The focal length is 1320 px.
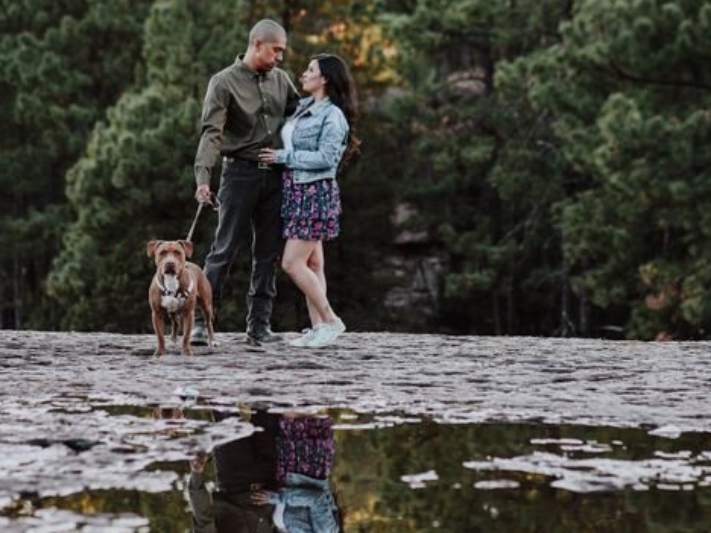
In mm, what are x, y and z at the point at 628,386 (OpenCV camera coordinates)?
(1580, 695, 7645)

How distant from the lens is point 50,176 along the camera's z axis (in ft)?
110

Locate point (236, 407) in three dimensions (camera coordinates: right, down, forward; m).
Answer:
(-0.57, 0.67, 6.30)

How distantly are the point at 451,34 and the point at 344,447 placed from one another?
78.5 feet

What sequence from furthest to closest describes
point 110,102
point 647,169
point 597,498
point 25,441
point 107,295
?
point 110,102
point 107,295
point 647,169
point 25,441
point 597,498

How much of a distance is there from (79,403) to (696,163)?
16.1m

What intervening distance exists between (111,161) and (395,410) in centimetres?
2072

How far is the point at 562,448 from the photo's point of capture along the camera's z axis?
519cm

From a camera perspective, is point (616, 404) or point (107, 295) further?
point (107, 295)

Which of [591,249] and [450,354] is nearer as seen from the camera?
[450,354]

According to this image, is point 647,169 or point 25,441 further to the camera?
point 647,169

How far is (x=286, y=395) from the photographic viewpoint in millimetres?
6784

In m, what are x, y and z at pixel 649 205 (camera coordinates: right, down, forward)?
(4.86, -1.00, 21.85)

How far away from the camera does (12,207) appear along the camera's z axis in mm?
34045

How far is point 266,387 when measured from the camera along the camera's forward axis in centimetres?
712

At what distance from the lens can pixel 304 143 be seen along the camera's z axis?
9.19 meters

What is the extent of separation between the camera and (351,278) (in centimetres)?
2675

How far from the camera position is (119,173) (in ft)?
84.7

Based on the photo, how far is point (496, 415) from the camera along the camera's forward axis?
20.4 feet

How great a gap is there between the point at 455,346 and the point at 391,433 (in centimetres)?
518

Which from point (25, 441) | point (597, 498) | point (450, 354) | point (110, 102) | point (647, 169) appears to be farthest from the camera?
point (110, 102)

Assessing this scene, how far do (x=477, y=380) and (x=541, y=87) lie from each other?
16.4m

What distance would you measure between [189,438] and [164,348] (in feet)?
14.2
